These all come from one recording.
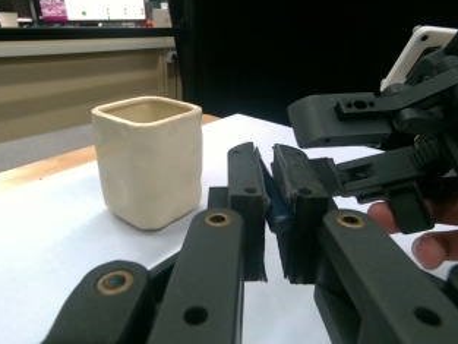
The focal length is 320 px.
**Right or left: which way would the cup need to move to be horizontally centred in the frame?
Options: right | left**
right

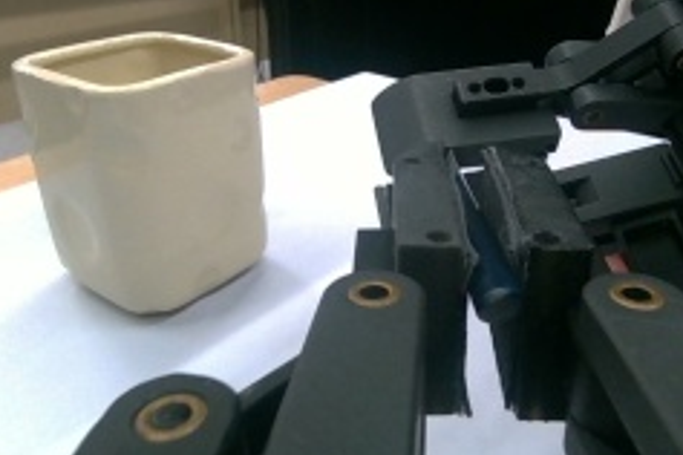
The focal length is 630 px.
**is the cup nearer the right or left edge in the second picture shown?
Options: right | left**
left

